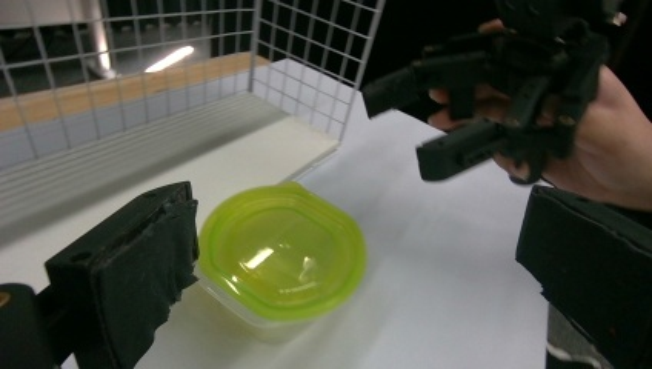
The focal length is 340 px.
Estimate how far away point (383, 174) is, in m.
0.409
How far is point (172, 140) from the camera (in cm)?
34.1
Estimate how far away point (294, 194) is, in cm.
25.1
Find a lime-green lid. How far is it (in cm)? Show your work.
Position in the image: (283, 257)
Edges: (216, 211), (349, 293)
Apparent size = √((349 − 216)² + (293 − 211)²) = 156 px
Physical size ≈ 10.0 cm
Distance from the camera = focal length × physical size / apparent size = 340 × 10.0 / 156 = 21.8 cm
